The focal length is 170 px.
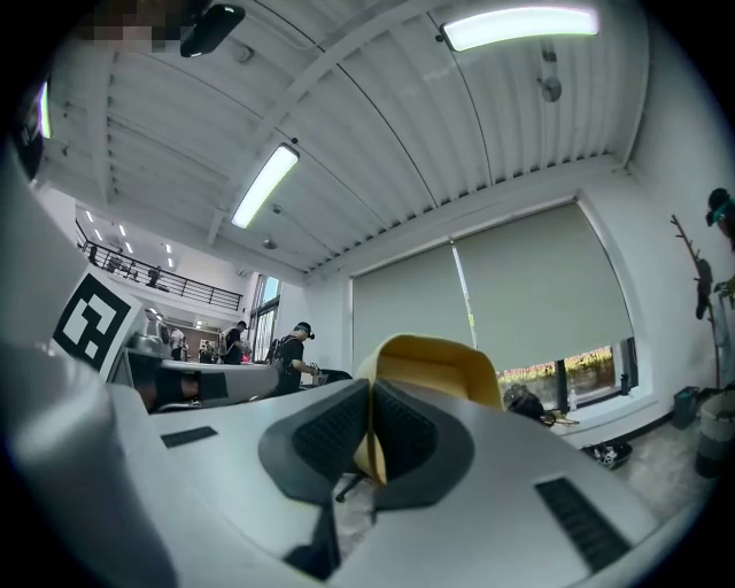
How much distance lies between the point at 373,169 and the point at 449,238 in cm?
123.1

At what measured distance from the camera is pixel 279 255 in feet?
9.372

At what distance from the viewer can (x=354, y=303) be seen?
2.829m

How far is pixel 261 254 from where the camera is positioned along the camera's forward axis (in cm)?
276.0

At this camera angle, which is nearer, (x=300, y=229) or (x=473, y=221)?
(x=473, y=221)

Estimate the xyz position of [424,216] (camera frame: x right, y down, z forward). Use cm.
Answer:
(71.1, -99.8, 211.9)

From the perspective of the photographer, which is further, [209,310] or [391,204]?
[209,310]

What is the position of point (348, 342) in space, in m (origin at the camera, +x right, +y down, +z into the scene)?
(-0.336, 0.782, 2.601)

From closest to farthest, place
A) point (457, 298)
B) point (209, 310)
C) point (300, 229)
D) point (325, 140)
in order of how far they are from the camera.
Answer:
1. point (325, 140)
2. point (457, 298)
3. point (300, 229)
4. point (209, 310)

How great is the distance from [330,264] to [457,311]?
2249 millimetres

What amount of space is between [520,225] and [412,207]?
1.329m

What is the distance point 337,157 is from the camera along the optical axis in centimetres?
140.2

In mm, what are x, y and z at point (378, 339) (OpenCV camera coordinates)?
(113, 659, 2366)

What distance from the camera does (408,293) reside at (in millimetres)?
2273

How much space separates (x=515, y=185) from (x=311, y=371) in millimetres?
3182

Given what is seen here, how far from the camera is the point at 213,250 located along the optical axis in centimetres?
210.6

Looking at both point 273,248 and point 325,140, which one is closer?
point 325,140

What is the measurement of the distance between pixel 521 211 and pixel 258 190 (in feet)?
9.024

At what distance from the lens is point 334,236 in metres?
2.500

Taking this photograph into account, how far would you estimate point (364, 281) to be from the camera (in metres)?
2.816

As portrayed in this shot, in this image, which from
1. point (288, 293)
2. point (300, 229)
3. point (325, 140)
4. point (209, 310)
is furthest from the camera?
point (209, 310)

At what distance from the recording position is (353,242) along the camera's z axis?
8.821 ft

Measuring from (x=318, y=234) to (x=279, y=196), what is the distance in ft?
2.666
